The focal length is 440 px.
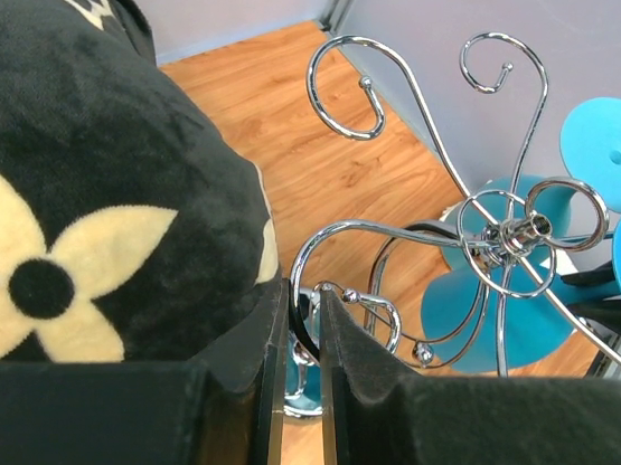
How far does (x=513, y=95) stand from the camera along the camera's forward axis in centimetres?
65.0

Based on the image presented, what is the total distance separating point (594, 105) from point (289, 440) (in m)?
0.390

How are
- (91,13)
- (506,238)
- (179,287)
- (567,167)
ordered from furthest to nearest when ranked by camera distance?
(91,13) → (179,287) → (567,167) → (506,238)

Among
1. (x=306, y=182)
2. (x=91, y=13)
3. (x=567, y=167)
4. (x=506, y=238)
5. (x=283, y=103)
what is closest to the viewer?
(x=506, y=238)

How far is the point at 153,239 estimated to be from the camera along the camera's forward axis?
10.84 inches

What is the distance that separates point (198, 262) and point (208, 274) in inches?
0.50

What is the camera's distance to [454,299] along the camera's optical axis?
34.7 cm

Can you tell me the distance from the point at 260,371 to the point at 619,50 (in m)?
0.649

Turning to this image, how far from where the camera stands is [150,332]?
0.295 meters

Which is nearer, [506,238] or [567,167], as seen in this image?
[506,238]

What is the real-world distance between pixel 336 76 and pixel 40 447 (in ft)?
2.440

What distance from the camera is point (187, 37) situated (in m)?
0.612

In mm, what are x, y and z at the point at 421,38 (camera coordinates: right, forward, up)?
(179, 711, 314)

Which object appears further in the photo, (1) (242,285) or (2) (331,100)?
(2) (331,100)

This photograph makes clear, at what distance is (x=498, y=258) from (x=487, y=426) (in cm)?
19.8

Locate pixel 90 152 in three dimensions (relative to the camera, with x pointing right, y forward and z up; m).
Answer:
(-0.128, 0.253, 0.047)

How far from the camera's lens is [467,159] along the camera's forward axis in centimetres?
75.5

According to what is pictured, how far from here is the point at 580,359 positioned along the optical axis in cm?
62.8

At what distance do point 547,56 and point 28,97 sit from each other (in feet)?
2.026

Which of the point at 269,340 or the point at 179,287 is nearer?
the point at 269,340

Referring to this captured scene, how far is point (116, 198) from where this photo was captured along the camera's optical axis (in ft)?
0.851

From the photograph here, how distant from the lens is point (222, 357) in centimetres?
8.3

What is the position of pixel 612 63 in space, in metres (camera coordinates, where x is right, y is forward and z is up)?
(0.377, 0.547, 0.212)
